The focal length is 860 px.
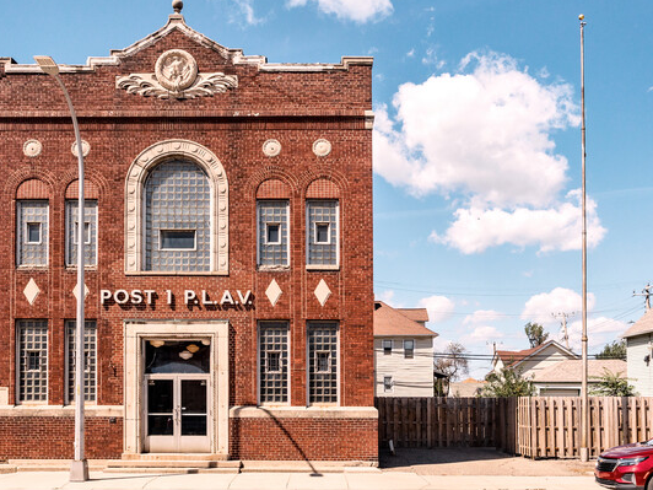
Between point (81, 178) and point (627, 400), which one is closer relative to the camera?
point (81, 178)

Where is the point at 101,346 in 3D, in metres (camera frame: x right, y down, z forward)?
(-5.97, 2.69, 23.14)

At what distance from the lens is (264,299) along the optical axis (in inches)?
908

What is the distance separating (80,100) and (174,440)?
374 inches

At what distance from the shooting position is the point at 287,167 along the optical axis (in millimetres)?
23389

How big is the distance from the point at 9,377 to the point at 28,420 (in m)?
1.26

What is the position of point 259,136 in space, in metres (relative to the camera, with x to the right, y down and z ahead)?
(-1.83, -2.95, 23.44)

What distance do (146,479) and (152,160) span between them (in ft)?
27.2

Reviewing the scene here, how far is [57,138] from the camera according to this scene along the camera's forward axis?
2371 centimetres

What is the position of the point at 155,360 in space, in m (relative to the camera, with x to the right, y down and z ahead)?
(-4.57, 3.07, 23.27)

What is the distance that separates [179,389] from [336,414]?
4.22 metres

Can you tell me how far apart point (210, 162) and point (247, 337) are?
4815mm

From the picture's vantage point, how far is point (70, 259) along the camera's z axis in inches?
929

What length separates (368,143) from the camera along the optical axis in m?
23.3

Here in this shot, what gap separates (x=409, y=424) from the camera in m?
28.7

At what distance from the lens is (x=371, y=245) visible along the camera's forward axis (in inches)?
910

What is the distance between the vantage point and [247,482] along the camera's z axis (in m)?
20.4

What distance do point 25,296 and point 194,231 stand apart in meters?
4.82

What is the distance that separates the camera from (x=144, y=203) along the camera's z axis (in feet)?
77.2
